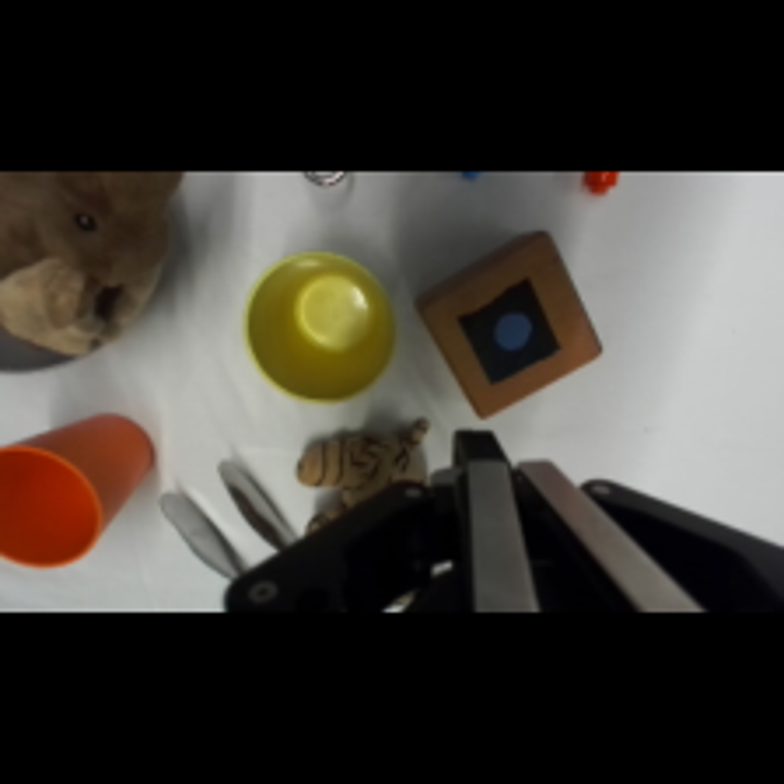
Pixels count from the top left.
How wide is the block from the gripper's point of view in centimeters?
8.8cm
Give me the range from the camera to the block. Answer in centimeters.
26.7cm
